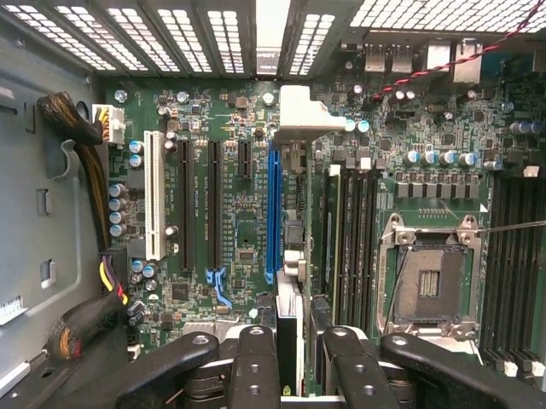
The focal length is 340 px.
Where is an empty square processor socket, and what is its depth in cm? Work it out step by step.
Position in the image: (431, 285)
Edge pixels: (378, 270), (479, 276)
Size in the image = √((479 − 378)² + (276 − 270)²) = 101 px
Actual size ≈ 7.8 cm
Distance from the camera = focal length × actual size / size in the image = 340 × 7.8 / 101 = 26.3 cm
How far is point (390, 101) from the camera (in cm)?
23.2
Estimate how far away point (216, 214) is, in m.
0.235
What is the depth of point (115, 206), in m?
0.227
